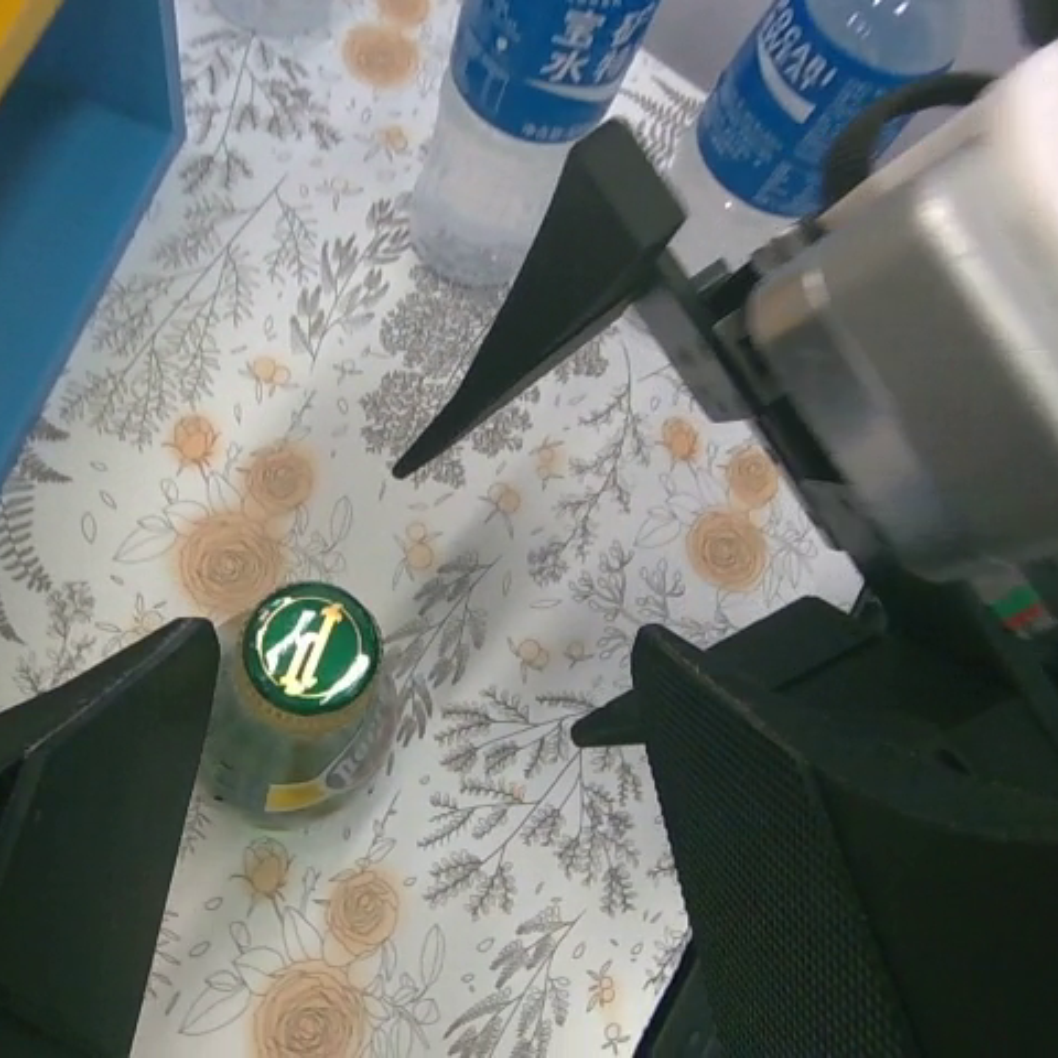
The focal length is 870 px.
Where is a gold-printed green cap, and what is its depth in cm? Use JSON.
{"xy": [307, 640], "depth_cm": 15.8}
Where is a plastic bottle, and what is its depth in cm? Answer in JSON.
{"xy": [538, 65], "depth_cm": 28.9}
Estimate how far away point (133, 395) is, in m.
0.362
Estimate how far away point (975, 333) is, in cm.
8.2
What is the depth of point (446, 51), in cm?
45.2
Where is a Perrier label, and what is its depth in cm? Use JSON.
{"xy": [303, 726], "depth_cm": 16.0}
